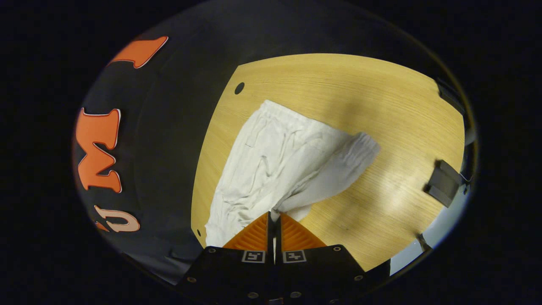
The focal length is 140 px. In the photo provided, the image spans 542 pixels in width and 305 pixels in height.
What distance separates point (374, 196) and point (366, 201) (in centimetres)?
1.5

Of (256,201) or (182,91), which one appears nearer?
(256,201)

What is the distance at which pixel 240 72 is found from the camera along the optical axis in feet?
1.443

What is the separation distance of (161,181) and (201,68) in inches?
21.70

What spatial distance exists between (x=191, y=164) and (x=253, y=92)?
450 millimetres

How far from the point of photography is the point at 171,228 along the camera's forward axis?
1.663 feet

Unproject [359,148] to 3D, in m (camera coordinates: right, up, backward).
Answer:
(0.119, 0.012, -0.157)

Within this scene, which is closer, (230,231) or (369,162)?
(369,162)

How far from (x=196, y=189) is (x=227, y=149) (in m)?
0.344

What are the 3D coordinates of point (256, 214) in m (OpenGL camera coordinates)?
(-0.033, -0.147, -0.272)

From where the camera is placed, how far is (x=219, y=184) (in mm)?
389

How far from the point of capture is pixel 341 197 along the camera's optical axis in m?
0.177

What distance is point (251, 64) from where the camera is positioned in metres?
0.404

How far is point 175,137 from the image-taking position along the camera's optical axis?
1.406 feet

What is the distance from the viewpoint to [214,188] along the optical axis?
427 millimetres

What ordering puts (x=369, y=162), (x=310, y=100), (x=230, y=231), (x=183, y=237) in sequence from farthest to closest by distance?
(x=183, y=237)
(x=230, y=231)
(x=310, y=100)
(x=369, y=162)

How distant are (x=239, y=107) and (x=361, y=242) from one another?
0.475m

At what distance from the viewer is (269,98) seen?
0.305m

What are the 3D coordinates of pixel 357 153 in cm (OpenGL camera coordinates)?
(11.5, 0.3, -15.7)

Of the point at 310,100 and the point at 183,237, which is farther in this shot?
the point at 183,237

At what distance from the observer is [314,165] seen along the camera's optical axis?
0.205m

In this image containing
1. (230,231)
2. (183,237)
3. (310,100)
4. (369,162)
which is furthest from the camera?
(183,237)

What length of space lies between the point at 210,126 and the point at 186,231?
738 mm
